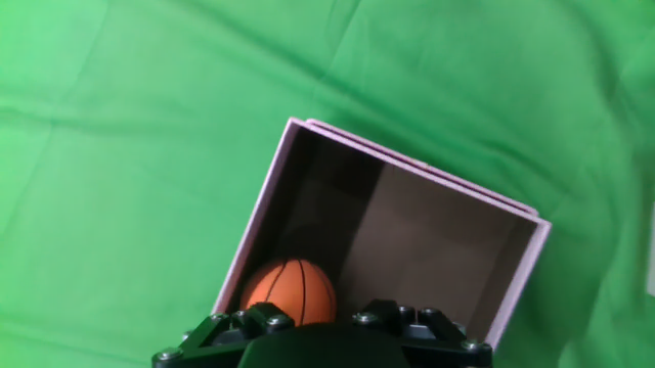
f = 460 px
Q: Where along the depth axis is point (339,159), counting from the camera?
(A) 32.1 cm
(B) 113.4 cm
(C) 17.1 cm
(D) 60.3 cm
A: A
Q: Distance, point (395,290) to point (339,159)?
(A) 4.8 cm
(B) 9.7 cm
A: B
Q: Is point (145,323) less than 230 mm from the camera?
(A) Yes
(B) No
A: B
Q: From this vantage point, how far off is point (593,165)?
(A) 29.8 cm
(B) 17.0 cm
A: A
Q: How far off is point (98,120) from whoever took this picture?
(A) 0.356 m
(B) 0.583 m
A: A
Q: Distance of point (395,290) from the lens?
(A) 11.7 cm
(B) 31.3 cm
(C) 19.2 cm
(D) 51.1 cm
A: B
